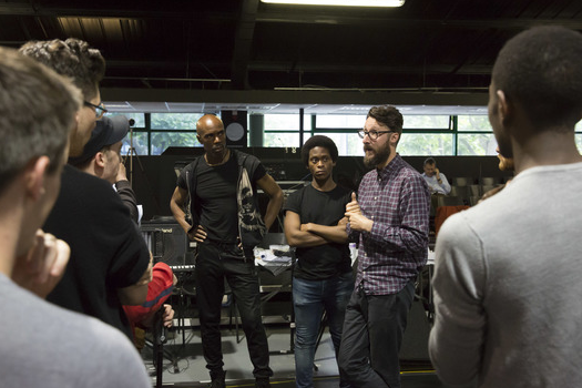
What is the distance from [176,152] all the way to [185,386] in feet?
21.5

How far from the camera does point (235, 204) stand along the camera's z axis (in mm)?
3599

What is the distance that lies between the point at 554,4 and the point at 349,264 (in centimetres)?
882

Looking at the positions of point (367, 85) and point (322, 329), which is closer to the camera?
point (322, 329)

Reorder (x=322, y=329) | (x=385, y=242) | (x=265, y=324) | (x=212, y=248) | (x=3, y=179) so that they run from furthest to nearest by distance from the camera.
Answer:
(x=265, y=324) → (x=322, y=329) → (x=212, y=248) → (x=385, y=242) → (x=3, y=179)

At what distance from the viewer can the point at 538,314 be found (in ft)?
3.15

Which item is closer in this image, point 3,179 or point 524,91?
point 3,179

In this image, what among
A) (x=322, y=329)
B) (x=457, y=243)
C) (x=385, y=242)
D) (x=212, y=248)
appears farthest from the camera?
(x=322, y=329)

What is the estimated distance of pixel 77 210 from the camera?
3.88ft

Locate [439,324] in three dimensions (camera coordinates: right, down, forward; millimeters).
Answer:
(308, 270, 1085)

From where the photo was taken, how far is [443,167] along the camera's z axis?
446 inches

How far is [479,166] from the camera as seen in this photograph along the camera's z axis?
1143 cm

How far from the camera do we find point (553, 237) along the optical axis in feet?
3.08

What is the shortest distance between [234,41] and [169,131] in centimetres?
354

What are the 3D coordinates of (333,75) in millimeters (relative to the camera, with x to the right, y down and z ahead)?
(972, -2724, 12021)

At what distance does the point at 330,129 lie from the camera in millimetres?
13555

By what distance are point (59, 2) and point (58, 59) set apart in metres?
8.71

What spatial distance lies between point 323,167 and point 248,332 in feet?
3.95

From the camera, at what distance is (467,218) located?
3.19ft

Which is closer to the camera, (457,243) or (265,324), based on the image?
(457,243)

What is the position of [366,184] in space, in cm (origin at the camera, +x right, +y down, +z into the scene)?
(44, -5, 303)

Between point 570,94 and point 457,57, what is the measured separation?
11615mm

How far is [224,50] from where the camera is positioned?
1093 cm
